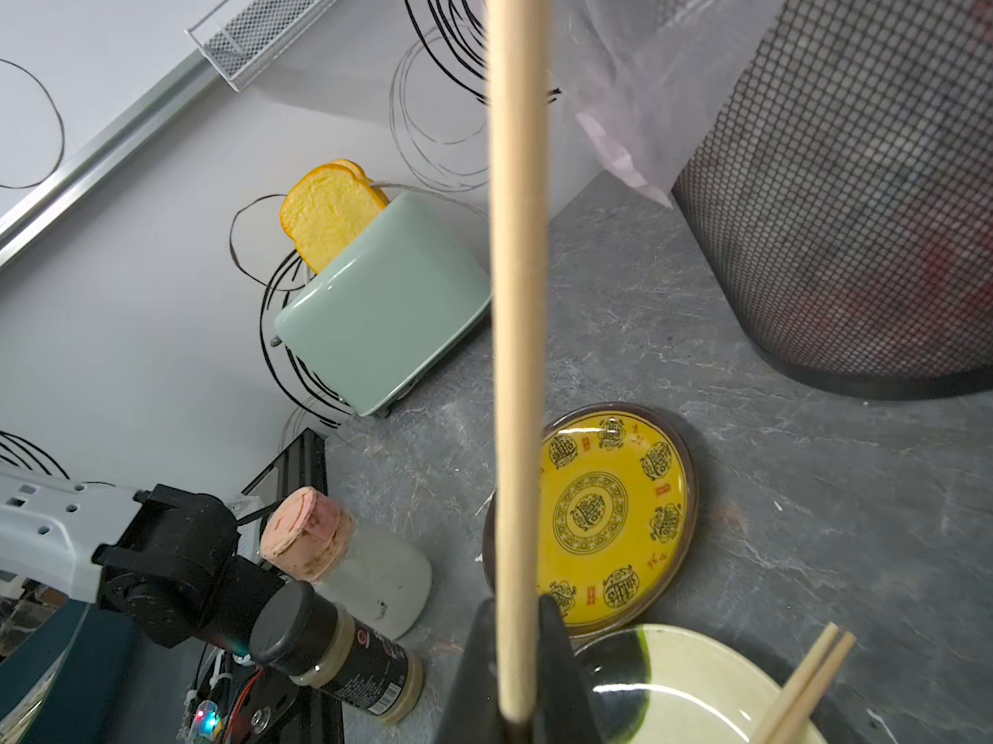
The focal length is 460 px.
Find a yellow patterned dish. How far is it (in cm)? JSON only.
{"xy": [618, 468], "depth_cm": 30.9}
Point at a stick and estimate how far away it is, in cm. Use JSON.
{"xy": [829, 635], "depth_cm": 17.7}
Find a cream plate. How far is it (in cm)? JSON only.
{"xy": [682, 698], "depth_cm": 20.5}
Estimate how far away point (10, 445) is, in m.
0.57
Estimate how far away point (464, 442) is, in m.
0.44
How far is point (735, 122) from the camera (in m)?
0.17
